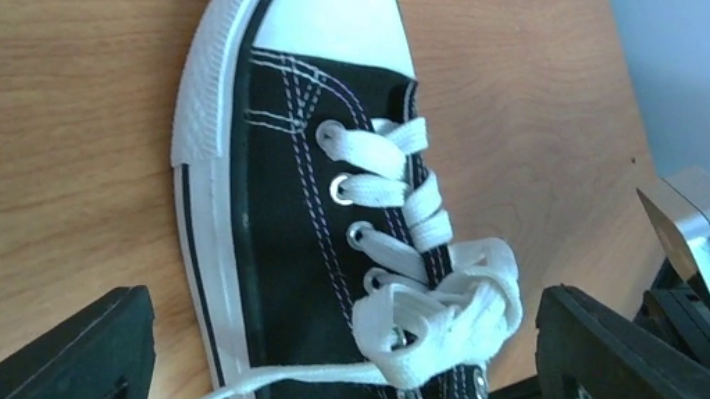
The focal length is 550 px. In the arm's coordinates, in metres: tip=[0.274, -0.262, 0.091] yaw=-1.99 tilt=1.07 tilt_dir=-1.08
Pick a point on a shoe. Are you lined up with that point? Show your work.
Shoe: at (306, 324)
Going straight down, the gripper lands at: (126, 316)
Offset right in the image ≈ 0.041 m
Offset up in the image ≈ -0.003 m
Image right, in the arm's axes = (cos(yaw), sin(yaw)) = (cos(-1.99), sin(-1.99)) = (-0.407, -0.913)
Image up, in the arm's axes = (-sin(yaw), cos(yaw)) = (0.913, -0.407)
Move = offset right × image right + offset up × image up = 0.041 × (-0.407, -0.913) + (-0.003) × (0.913, -0.407) = (-0.019, -0.036) m
Target = tip + move = (0.274, -0.262) + (-0.019, -0.036) = (0.255, -0.298) m
Distance to move = √((-0.019)² + (-0.036)²) = 0.041 m
Lined up (within 0.02 m)? 0.041 ≥ 0.02, so no
